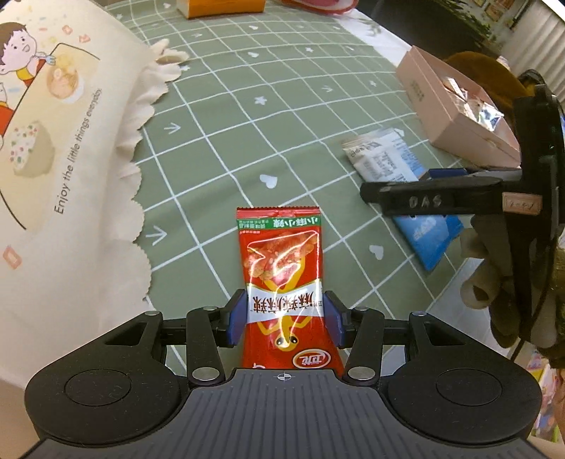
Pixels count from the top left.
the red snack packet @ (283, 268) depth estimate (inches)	6
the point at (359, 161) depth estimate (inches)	10
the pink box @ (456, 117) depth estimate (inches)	10
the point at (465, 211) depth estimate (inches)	5
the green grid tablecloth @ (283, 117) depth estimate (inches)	10
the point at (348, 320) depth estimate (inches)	4
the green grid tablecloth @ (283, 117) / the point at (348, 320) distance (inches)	9
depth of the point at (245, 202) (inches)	8
